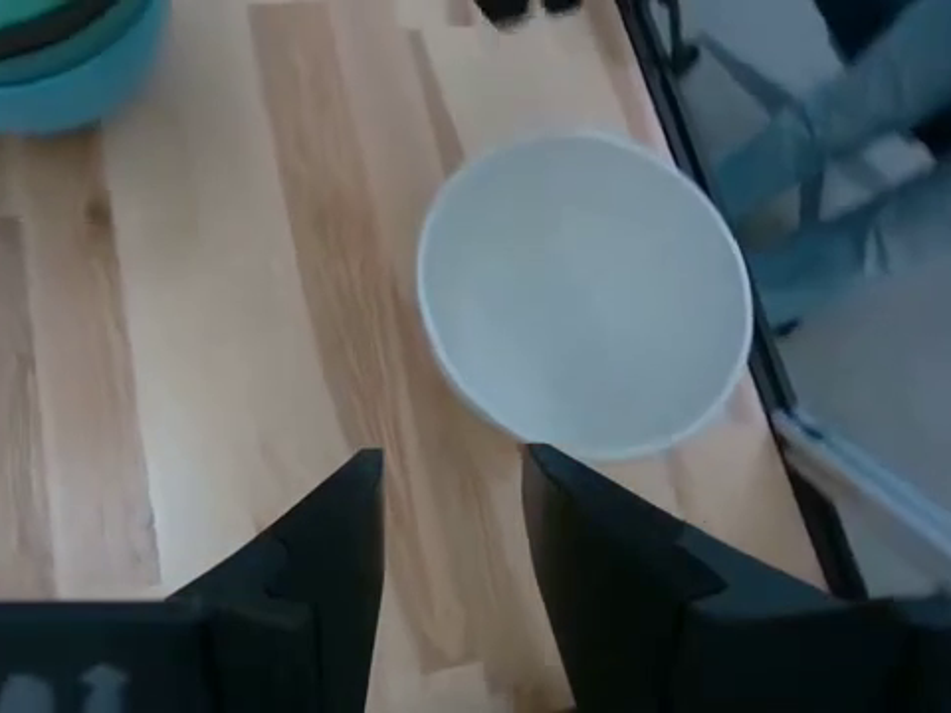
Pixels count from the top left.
What planar move lines the claw up with the teal bowl seen at (40,107), no forward motion?
[A] right: 162 mm; up: 65 mm
[B] right: 162 mm; down: 65 mm
[C] left: 162 mm; up: 65 mm
[D] left: 162 mm; down: 65 mm
Answer: [C] left: 162 mm; up: 65 mm
Find the depth of the teal bowl seen at (40,107).
[A] 28 mm
[B] 128 mm
[C] 60 mm
[D] 273 mm
Answer: [D] 273 mm
How much lateral travel brings the tool tip in line with the white bowl seen at (581,274)?
[A] right: 94 mm
[B] left: 94 mm
Answer: [A] right: 94 mm
